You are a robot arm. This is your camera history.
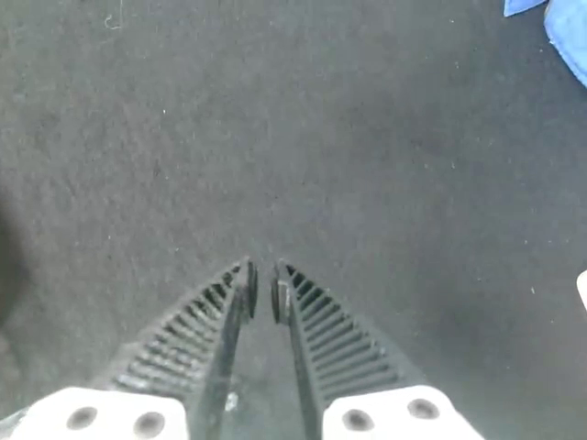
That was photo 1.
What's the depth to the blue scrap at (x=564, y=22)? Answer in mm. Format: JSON {"result_mm": 209}
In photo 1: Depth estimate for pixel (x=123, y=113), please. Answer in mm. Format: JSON {"result_mm": 231}
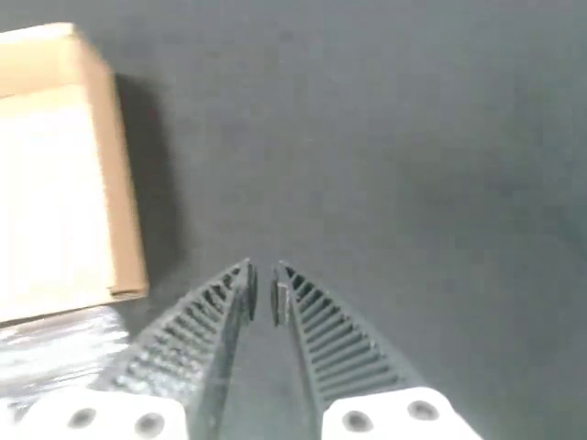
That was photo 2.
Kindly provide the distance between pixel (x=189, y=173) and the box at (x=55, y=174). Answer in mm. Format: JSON {"result_mm": 85}
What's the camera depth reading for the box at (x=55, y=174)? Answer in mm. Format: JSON {"result_mm": 265}
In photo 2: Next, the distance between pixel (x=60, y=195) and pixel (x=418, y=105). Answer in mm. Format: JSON {"result_mm": 232}
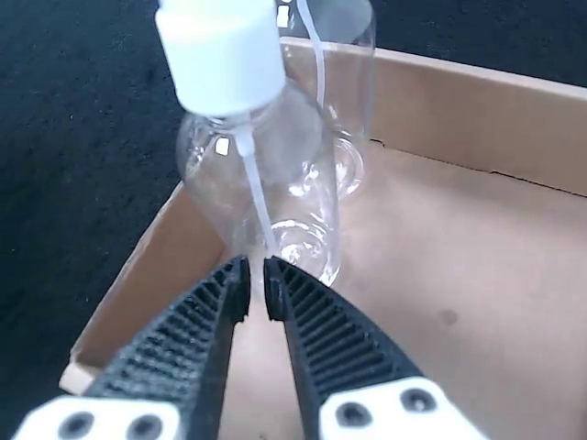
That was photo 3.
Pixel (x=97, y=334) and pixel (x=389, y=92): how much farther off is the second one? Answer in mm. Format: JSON {"result_mm": 45}
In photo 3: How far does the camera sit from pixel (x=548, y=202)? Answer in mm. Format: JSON {"result_mm": 173}
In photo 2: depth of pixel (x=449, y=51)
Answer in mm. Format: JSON {"result_mm": 264}
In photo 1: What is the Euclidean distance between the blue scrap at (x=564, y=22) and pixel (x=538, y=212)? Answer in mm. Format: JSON {"result_mm": 98}
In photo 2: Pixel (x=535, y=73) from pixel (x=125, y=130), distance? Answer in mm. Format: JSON {"result_mm": 261}
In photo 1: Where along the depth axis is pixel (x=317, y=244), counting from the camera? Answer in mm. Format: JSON {"result_mm": 229}
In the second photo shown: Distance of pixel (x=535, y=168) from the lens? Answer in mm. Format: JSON {"result_mm": 252}
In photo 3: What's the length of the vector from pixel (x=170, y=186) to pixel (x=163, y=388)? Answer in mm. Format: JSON {"result_mm": 143}
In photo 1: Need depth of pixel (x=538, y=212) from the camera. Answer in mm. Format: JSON {"result_mm": 228}
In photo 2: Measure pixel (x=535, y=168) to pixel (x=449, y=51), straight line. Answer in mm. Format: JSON {"result_mm": 89}
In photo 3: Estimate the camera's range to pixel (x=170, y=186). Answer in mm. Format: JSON {"result_mm": 211}
